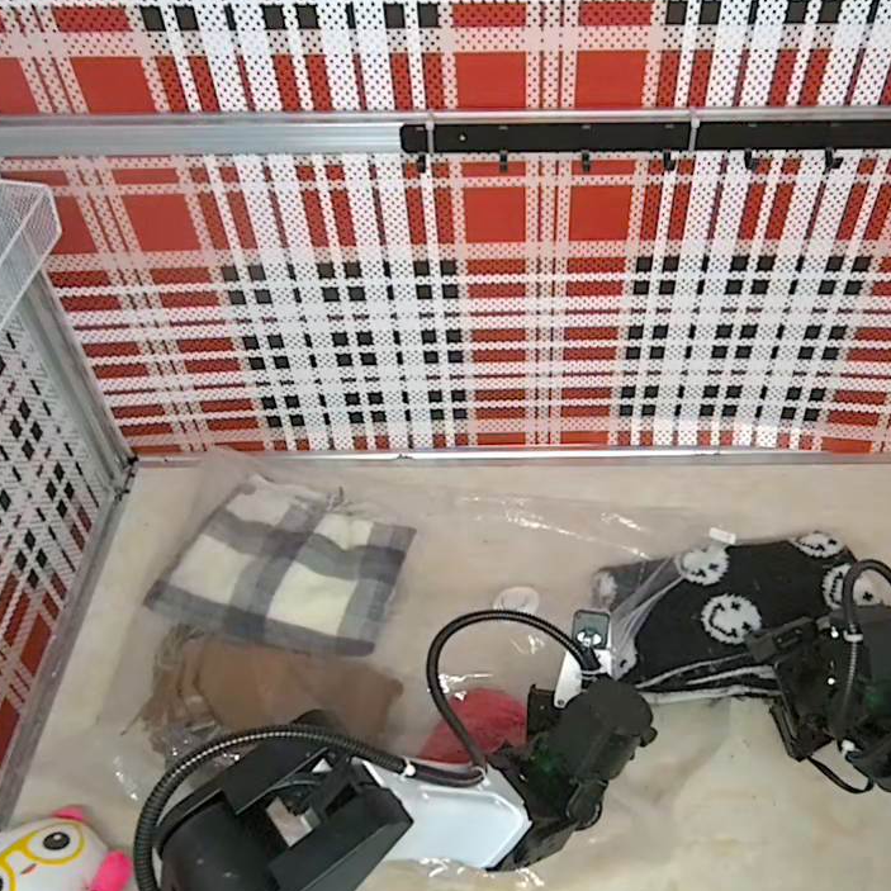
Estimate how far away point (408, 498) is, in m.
1.155
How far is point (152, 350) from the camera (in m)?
1.146
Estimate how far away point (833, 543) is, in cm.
105.5
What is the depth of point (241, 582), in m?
1.030
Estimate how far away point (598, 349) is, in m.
1.170
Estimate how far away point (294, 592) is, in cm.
102.9
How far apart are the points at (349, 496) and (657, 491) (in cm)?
39.5
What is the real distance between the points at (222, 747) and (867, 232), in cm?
89.7
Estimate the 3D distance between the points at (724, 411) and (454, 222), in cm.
45.5
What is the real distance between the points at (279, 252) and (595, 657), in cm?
59.5
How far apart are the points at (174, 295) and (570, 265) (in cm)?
46.4
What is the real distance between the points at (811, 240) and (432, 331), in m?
0.454
